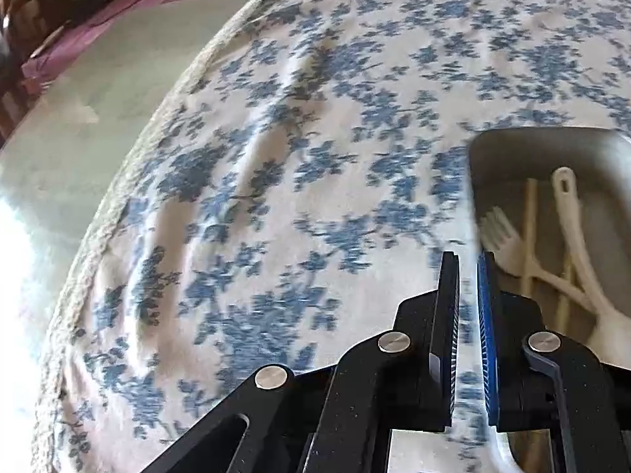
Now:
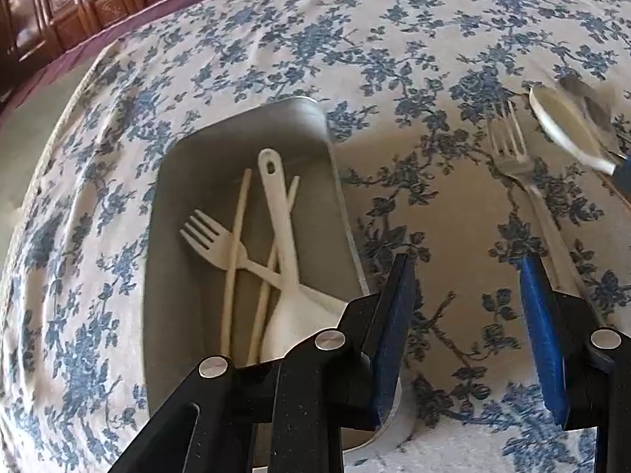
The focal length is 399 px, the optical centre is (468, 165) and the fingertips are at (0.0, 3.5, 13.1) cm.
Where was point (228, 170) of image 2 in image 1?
[503, 172]
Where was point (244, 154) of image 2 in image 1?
[532, 163]
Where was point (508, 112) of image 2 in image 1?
out of view
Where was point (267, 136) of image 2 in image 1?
[563, 154]
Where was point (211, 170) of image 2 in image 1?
[491, 167]
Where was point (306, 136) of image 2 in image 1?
[599, 167]
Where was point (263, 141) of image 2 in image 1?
[557, 158]
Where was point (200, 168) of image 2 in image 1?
[487, 163]
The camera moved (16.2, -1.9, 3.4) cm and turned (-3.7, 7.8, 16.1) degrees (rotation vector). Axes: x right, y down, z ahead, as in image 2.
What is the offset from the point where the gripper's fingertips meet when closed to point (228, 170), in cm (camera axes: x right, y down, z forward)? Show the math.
In image 1: (503, 172)
Lens distortion: too large to triangulate
Estimated depth ~ 24.6 cm
Right of the camera ~ -17.1 cm
Down from the camera ~ 0.4 cm
From the fingertips = (right, down, depth) - fingertips = (-17.1, 0.4, 24.6) - (0.0, 3.5, 13.1) = (-17.1, -3.1, 11.5) cm
Would the fingertips close on that exact spot? no
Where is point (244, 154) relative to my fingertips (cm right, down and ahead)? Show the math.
In image 1: (532, 163)
Lens distortion: too large to triangulate
Estimated depth ~ 24.5 cm
Right of the camera ~ -15.5 cm
Down from the camera ~ -0.8 cm
From the fingertips = (right, down, depth) - fingertips = (-15.5, -0.8, 24.5) - (0.0, 3.5, 13.1) = (-15.5, -4.3, 11.4) cm
Would the fingertips close on that exact spot? no
